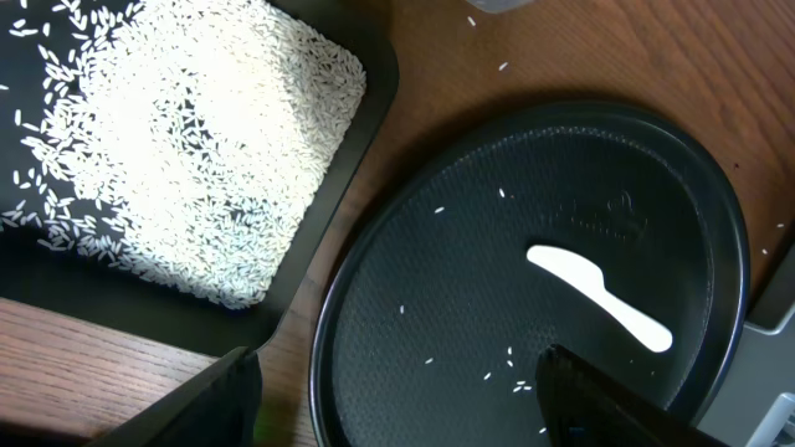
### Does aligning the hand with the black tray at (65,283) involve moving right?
No.

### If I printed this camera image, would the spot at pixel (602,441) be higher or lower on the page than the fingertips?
Lower.

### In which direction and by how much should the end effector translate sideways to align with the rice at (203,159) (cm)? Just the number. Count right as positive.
-10.6

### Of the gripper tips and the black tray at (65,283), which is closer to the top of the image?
The black tray at (65,283).

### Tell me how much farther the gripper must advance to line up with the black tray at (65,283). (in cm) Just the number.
9.8

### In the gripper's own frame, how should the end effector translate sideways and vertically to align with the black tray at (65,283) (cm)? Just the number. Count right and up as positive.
[-17.0, -4.4]

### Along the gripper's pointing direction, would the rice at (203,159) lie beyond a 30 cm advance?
No.

